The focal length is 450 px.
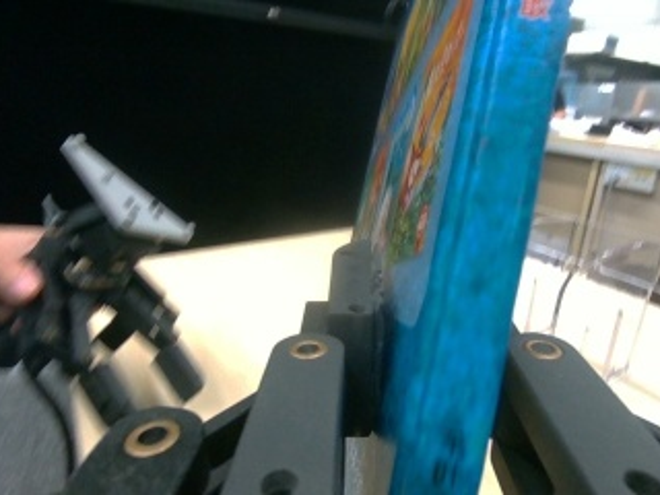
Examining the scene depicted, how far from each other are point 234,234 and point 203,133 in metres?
0.30

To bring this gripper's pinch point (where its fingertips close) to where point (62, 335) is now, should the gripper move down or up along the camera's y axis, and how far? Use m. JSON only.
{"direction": "down", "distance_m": 0.043}

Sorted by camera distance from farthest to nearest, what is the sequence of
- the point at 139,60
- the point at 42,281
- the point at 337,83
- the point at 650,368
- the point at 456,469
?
the point at 337,83
the point at 139,60
the point at 650,368
the point at 42,281
the point at 456,469

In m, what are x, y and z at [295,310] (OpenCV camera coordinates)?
(-0.036, 0.068, 0.485)

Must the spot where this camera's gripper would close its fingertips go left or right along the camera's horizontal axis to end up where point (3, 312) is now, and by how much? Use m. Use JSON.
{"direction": "left", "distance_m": 0.229}

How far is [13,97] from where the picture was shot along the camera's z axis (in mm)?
1048

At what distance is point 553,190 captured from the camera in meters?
1.58

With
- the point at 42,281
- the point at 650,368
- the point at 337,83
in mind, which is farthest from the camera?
the point at 337,83

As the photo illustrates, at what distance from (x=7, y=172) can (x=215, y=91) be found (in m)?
0.53

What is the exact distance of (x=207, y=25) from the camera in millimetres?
1163

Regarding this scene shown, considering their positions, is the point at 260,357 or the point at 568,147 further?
the point at 568,147

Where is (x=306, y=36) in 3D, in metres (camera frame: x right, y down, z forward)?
(-0.067, -0.611, 1.297)

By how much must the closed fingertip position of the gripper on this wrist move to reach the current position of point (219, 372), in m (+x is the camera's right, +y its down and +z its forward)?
(-0.108, 0.099, 0.271)

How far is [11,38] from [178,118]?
14.50 inches

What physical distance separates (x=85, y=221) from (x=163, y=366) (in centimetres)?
11.3

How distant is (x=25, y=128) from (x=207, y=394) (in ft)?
3.35

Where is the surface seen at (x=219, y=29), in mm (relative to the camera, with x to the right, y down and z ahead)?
(-285, -565, 1177)

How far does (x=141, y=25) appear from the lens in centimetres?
109.9

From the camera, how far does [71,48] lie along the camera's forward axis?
105.5cm

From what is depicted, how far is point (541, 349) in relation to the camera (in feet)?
0.23

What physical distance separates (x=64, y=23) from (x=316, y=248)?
849mm

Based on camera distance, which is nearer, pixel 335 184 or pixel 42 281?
pixel 42 281

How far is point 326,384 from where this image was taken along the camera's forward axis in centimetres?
6.2

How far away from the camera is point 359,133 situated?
4.872 feet

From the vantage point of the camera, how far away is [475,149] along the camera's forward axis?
0.189ft

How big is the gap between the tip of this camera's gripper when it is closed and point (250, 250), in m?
0.55
